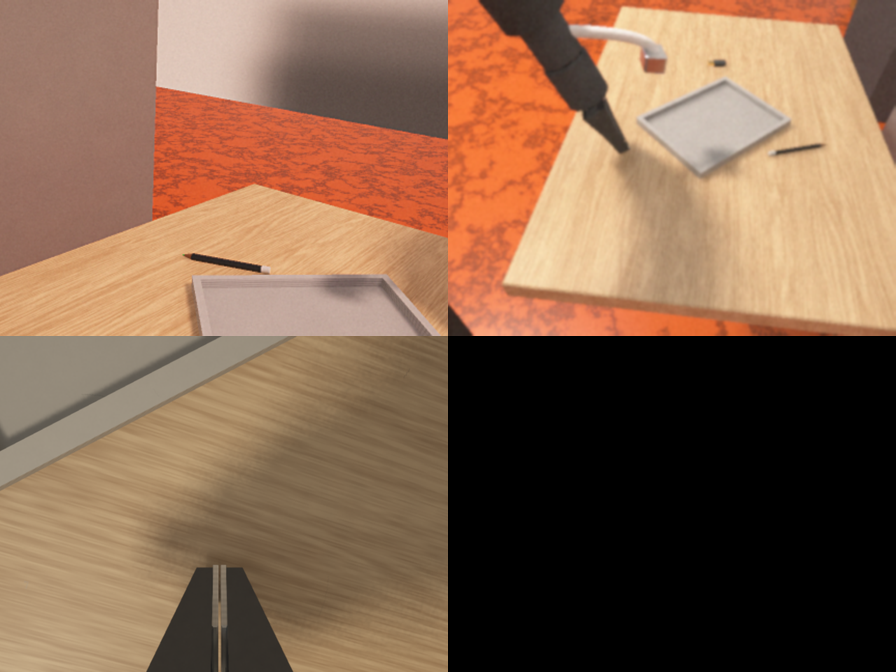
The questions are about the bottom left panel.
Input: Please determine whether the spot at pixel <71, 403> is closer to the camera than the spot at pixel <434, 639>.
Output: yes
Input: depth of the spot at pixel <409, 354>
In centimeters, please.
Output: I'd say 13.5 cm.
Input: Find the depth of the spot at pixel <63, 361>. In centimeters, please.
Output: The camera is 12.2 cm from the spot at pixel <63, 361>.
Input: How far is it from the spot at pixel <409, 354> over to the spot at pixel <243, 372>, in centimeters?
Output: ~5.0 cm
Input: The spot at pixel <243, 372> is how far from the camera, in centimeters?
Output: It's 13.1 cm away.
